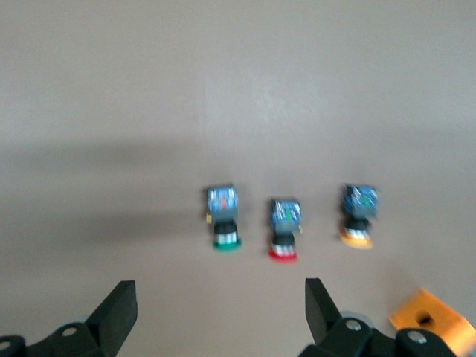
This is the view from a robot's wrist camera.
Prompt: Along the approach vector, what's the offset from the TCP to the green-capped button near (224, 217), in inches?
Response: 7.0 in

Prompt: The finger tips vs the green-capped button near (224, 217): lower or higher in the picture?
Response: lower

